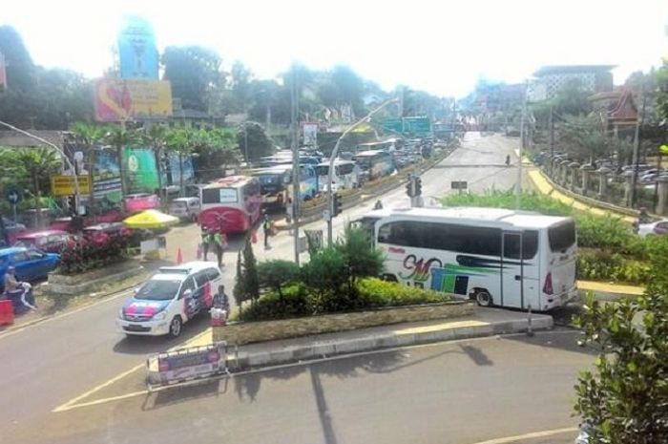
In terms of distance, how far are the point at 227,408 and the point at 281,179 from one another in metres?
28.6

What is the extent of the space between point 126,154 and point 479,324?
34736 mm

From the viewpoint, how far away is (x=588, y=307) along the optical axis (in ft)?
17.1

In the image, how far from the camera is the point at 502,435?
9.88 m

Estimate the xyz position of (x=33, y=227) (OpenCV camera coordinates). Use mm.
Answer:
(-16033, 306, 33719)

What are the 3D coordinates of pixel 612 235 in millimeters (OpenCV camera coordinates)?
(9558, 459, 21688)

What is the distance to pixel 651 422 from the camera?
480 centimetres

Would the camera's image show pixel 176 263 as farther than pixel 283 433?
Yes

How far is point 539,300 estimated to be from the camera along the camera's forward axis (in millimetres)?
16312

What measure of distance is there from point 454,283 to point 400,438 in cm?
848

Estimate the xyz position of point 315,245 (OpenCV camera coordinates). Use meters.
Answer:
(-0.52, 0.66, 17.52)

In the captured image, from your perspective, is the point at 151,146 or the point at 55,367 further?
the point at 151,146

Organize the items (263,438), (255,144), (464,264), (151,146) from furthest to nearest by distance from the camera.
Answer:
(255,144), (151,146), (464,264), (263,438)

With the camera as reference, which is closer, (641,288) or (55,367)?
(55,367)

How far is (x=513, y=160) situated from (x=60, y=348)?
223 ft

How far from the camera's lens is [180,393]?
12.4 m

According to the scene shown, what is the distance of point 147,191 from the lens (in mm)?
46719

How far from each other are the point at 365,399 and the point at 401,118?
108ft

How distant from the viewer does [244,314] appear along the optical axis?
15.0m

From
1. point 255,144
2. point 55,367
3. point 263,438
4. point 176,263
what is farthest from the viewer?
point 255,144

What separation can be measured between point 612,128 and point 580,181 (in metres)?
19.2

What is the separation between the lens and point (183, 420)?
11.1 m

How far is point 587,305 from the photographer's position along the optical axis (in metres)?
5.26
